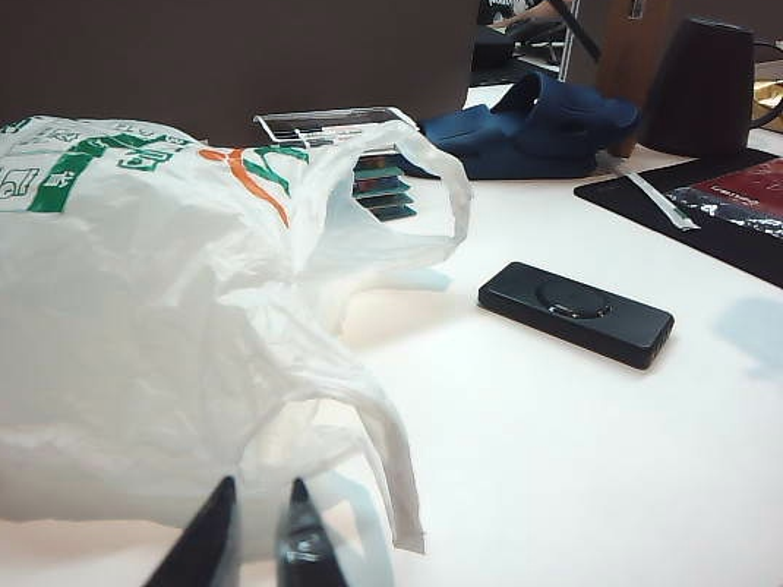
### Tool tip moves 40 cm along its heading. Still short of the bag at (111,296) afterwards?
no

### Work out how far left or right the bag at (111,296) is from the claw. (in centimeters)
left by 10.7

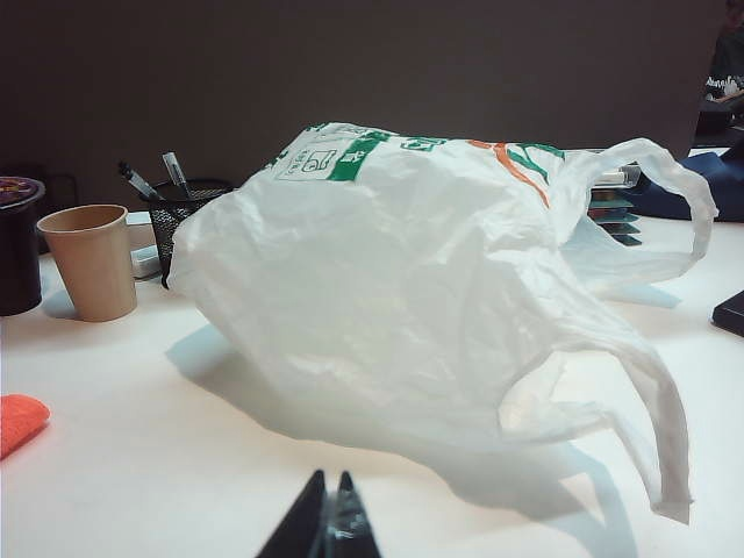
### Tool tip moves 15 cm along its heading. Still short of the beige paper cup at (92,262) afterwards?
yes

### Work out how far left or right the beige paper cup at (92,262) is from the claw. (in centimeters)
left by 24.9

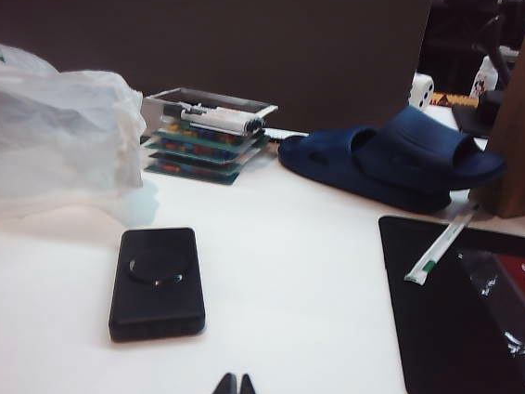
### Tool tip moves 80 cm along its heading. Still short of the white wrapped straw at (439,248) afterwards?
no

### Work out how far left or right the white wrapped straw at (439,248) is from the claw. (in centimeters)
right by 18.1

